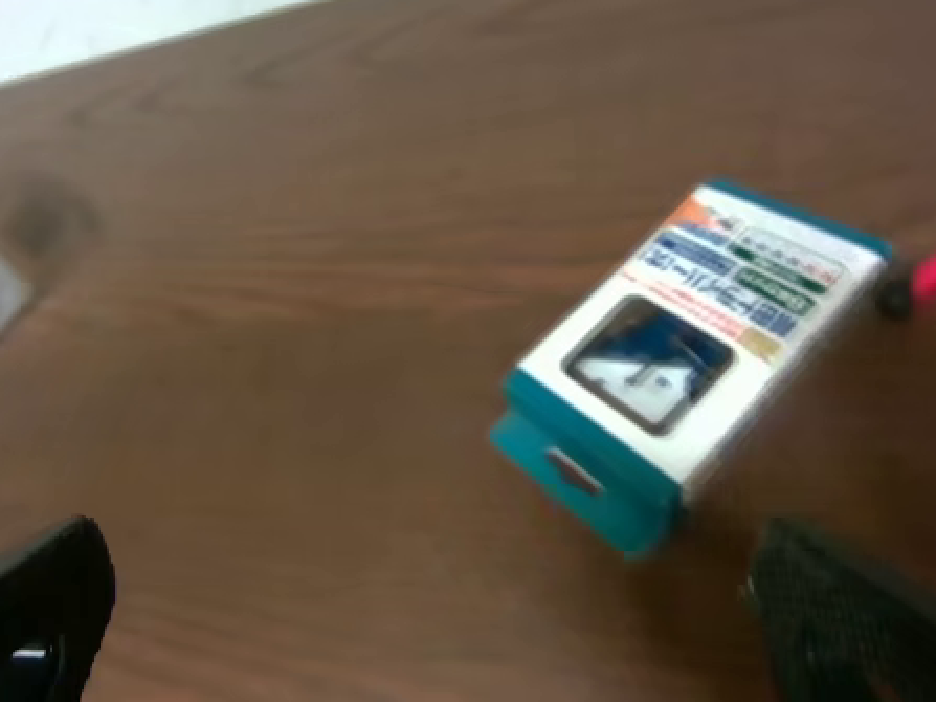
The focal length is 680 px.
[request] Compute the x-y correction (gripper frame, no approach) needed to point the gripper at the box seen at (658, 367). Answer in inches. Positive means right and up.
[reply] +3.5, -1.9
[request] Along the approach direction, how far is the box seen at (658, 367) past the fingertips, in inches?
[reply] 5.9
